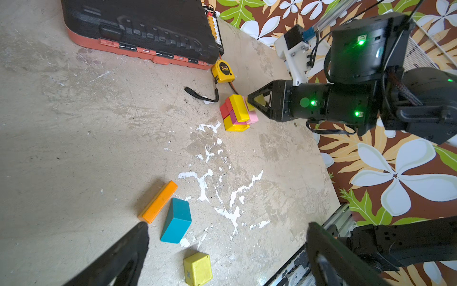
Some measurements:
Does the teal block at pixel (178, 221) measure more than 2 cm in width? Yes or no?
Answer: yes
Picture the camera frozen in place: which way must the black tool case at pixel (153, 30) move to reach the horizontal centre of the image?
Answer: right
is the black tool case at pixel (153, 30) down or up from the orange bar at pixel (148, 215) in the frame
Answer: up
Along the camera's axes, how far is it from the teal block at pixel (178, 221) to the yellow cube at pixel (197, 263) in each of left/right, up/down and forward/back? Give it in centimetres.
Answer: right 2.8, down 5.4, back 0.5
